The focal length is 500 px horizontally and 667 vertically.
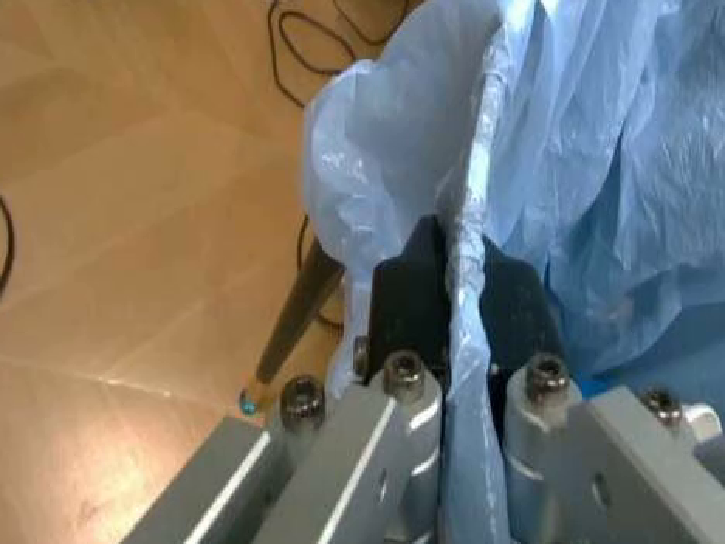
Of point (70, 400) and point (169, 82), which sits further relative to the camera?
point (169, 82)

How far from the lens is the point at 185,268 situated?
882mm

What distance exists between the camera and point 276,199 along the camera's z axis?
3.209 feet

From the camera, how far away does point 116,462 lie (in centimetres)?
76.3

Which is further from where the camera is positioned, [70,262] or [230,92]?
[230,92]

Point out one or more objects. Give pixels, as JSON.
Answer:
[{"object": "trash bin", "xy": [657, 104]}]

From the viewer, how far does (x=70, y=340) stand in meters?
0.795

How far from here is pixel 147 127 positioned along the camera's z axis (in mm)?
939

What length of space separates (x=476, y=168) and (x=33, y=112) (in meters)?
0.979

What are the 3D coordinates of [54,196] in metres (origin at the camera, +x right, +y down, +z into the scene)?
(-0.495, -0.093, 0.853)

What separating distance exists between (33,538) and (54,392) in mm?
146

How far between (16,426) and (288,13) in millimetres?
779

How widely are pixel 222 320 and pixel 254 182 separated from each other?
216mm

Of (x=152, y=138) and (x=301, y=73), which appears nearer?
(x=152, y=138)

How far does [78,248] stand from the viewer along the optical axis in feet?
2.751

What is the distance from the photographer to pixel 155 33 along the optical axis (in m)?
1.005

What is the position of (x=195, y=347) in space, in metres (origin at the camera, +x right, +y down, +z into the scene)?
(-0.268, 0.093, 0.847)

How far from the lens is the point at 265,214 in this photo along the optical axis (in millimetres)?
962
